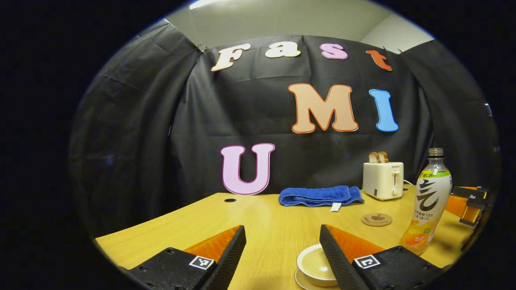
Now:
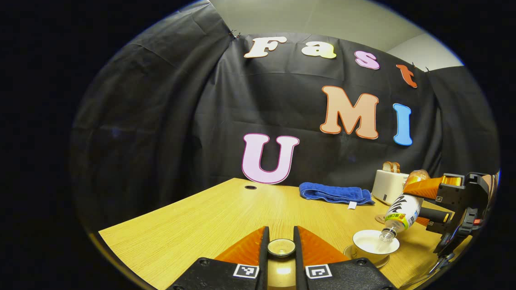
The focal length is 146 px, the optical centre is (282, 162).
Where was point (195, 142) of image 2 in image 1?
[174, 161]
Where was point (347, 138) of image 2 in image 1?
[325, 135]
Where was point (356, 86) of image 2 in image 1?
[325, 80]
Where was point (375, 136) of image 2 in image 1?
[354, 127]
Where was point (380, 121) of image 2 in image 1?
[358, 111]
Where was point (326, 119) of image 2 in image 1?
[297, 118]
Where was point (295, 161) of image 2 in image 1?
[274, 168]
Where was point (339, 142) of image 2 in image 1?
[317, 140]
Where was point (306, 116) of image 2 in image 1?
[277, 119]
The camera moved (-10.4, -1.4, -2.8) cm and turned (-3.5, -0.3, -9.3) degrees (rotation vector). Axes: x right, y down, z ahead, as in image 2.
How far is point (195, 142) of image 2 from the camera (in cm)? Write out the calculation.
Same point in image 1: (174, 161)
Lens distortion: too large to triangulate
Estimated depth ≈ 63.1 cm
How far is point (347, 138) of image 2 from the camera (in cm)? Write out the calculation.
Same point in image 1: (325, 135)
Lens distortion: too large to triangulate
Estimated depth ≈ 70.4 cm
